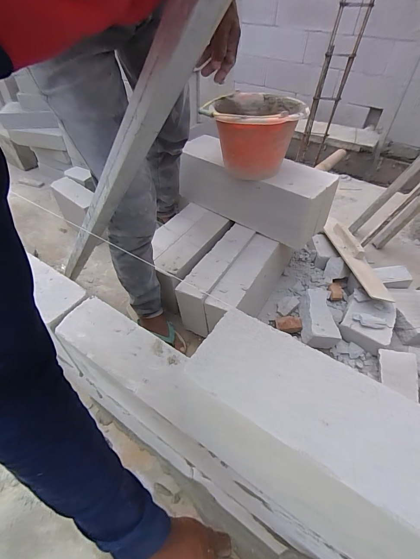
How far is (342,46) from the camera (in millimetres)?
2068

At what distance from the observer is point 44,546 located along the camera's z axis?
0.62m

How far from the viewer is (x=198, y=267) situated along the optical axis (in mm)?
947

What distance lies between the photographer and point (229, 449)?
14.21 inches

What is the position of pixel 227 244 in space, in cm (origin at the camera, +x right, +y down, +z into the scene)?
(6.3, -12.4, 103.4)

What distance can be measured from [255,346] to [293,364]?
4.1 centimetres

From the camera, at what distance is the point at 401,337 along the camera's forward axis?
98.0 cm

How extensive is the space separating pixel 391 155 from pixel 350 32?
89.6cm

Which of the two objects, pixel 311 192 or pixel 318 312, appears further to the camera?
pixel 318 312

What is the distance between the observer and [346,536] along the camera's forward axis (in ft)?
0.96

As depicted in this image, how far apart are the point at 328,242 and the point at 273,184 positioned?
429mm

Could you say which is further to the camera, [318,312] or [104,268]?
[104,268]

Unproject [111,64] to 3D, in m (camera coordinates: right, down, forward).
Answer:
(-0.178, -0.389, 0.523)

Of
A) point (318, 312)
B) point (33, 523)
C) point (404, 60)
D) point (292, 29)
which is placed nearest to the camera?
point (33, 523)

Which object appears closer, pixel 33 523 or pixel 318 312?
pixel 33 523

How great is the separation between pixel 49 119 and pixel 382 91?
224.9 cm

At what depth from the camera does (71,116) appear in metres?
0.53

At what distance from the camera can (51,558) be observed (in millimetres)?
607

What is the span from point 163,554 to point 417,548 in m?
0.25

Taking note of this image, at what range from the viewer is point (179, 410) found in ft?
1.44

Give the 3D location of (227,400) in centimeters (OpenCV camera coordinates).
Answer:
(1.5, 10.7, 25.8)

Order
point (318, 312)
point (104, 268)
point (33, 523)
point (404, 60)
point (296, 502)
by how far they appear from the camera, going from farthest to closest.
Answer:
point (404, 60)
point (104, 268)
point (318, 312)
point (33, 523)
point (296, 502)

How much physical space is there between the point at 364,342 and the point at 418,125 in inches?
80.20
